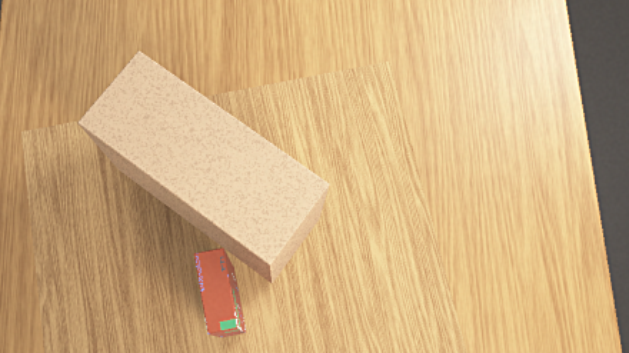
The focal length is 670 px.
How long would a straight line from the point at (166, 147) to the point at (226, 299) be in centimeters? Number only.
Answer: 13.3
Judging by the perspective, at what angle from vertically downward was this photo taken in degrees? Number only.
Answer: 15
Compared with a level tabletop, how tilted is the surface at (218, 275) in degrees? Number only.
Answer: 0
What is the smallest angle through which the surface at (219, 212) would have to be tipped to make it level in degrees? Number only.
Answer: 0
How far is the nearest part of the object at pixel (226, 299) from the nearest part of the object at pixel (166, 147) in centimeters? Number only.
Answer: 1.0
